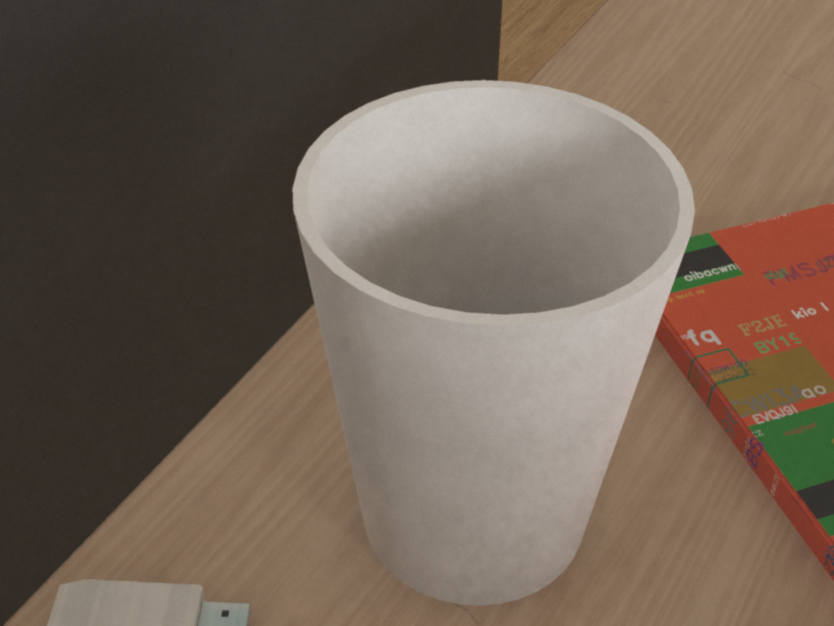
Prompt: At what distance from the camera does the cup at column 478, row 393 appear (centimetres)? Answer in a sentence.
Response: Its depth is about 25.3 centimetres.

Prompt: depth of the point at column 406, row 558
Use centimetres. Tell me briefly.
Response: Estimated at 31.3 centimetres.

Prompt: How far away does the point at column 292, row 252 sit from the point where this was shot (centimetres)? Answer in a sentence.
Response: I'd say 63.2 centimetres.

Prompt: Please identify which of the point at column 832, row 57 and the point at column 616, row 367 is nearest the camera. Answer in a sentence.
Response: The nearer one is the point at column 616, row 367.

